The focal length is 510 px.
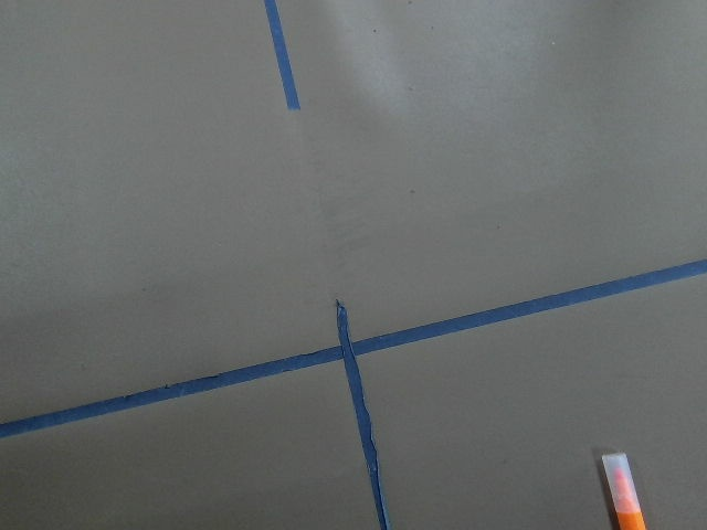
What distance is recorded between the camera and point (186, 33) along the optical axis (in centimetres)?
46.1

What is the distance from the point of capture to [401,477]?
35.9cm

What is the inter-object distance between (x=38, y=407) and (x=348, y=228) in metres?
0.270

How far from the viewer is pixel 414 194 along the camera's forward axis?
0.412 metres

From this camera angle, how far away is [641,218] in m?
0.398

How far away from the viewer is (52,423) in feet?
1.243

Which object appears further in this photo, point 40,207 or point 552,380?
point 40,207

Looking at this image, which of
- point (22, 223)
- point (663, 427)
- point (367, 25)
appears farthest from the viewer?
point (367, 25)

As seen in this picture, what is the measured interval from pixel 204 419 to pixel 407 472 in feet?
0.493

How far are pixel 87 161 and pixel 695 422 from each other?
0.510m

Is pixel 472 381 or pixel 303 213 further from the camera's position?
pixel 303 213

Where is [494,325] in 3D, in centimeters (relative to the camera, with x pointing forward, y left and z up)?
(38.3, -10.4, -4.3)

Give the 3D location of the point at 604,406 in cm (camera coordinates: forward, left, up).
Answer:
(36.5, -17.8, -9.9)

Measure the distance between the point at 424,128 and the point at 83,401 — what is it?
13.40 inches

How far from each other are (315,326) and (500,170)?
0.634ft

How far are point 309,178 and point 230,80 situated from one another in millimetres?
118

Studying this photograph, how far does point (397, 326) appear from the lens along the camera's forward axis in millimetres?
386

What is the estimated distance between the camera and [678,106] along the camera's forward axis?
0.421m

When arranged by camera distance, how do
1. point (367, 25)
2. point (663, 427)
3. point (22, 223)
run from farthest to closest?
1. point (367, 25)
2. point (22, 223)
3. point (663, 427)

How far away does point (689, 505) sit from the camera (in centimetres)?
34.6

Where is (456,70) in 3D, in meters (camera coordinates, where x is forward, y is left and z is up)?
(0.439, -0.088, 0.169)

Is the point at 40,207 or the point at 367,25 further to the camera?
the point at 367,25

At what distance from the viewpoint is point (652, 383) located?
0.367 metres
